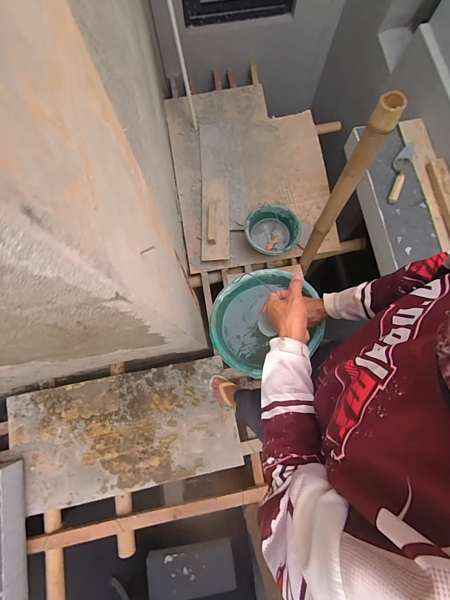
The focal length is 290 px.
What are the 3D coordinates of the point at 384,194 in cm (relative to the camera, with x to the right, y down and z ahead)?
(64.1, -42.4, 116.3)

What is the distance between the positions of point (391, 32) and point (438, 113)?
0.512 meters

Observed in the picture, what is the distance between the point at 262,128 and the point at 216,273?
3.035ft

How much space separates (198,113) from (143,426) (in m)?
1.767

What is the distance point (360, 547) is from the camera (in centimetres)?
18.7

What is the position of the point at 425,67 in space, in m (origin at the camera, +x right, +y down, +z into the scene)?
(0.786, -0.912, 1.136)

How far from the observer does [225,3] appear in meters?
1.566

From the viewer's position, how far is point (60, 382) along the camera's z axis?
1.341 m

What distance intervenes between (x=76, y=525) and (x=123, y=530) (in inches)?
8.16

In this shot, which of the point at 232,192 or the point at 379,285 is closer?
the point at 379,285

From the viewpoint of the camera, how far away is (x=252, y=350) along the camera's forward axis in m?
0.726

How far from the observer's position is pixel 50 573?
1183mm

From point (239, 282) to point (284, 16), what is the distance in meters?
1.854

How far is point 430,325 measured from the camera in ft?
0.871

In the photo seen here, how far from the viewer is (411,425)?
0.688ft

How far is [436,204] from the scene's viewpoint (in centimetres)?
114.3

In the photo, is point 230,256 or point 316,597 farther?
point 230,256

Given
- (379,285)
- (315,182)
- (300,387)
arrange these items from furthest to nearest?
(315,182) → (379,285) → (300,387)

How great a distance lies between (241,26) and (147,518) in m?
2.558

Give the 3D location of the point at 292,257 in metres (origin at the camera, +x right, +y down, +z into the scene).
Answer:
(0.364, -0.227, 1.558)

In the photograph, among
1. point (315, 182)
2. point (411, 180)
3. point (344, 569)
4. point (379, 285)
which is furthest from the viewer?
point (315, 182)

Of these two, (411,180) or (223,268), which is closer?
(411,180)

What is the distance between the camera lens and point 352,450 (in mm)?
244
